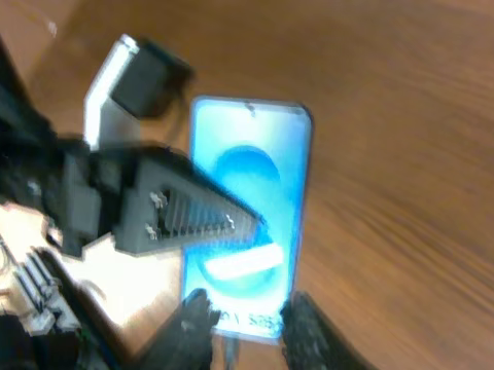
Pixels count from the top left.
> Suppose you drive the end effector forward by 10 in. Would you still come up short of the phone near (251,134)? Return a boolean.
false
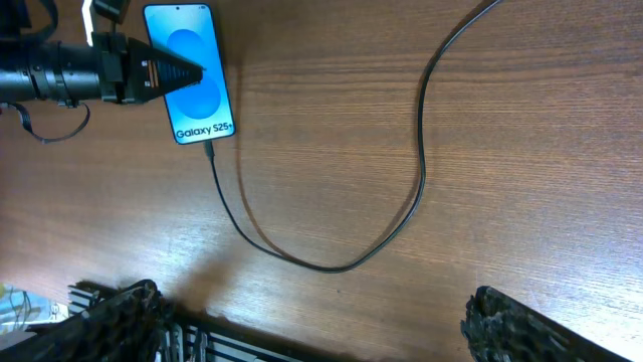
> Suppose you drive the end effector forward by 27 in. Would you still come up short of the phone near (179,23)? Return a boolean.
false
